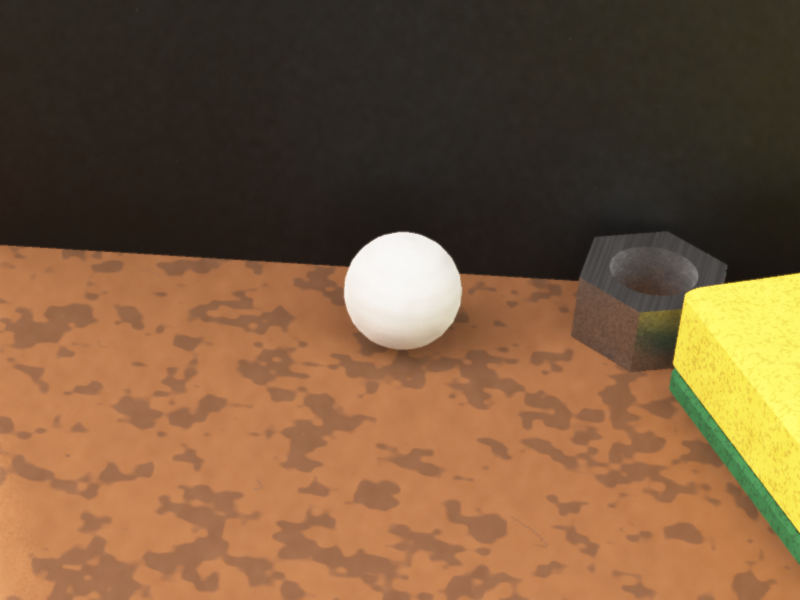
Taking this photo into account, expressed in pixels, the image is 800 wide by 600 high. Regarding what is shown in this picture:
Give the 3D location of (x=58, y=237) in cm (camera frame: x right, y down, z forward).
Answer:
(-8.2, -1.5, 67.7)

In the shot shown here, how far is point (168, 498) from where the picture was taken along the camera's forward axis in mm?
603

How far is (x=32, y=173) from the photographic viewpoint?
2.187 feet

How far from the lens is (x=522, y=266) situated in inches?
26.94

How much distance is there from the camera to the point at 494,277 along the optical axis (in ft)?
2.248

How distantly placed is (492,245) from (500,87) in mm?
44

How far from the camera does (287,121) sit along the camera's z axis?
2.166 feet

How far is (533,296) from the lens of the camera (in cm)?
68.0

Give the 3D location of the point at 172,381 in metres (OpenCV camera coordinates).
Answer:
(-0.051, 0.018, 0.638)

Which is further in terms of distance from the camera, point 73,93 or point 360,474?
point 73,93

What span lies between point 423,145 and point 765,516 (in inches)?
4.82

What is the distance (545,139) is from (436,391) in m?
0.067

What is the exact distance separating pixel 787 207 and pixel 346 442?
0.128m

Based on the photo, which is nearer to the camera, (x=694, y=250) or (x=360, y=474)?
(x=360, y=474)

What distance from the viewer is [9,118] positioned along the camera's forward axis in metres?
0.658

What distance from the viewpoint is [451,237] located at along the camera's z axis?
0.679m
